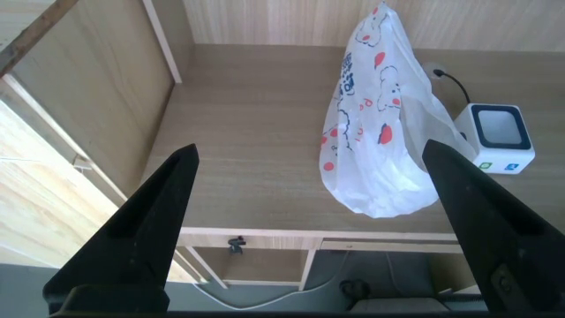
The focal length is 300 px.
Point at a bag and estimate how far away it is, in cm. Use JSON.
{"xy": [387, 115], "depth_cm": 40.9}
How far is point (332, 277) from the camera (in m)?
1.087
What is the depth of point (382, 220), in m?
0.465
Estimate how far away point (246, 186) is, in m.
0.498
